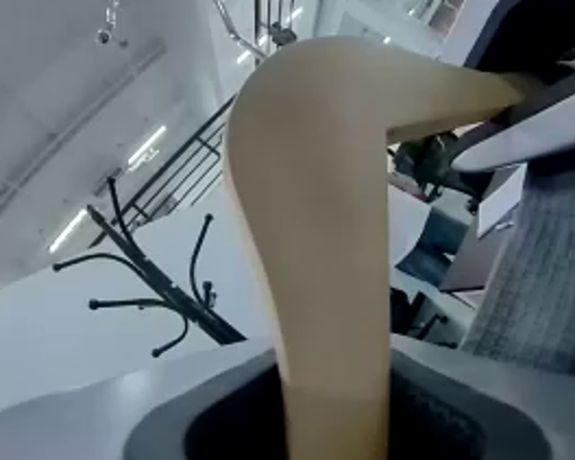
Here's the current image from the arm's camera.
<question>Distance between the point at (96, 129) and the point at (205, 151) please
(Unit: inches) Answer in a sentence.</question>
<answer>The direct distance between the point at (96, 129) and the point at (205, 151) works out to 92.5 inches.</answer>
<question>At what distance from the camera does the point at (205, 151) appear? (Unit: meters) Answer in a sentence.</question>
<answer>The range from the camera to the point at (205, 151) is 4.806 meters.</answer>
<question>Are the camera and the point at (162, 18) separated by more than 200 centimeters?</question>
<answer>Yes</answer>
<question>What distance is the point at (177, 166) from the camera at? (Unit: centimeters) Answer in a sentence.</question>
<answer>From the lens, the point at (177, 166) is about 473.1 centimeters away.</answer>
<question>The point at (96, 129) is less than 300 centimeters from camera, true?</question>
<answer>No</answer>
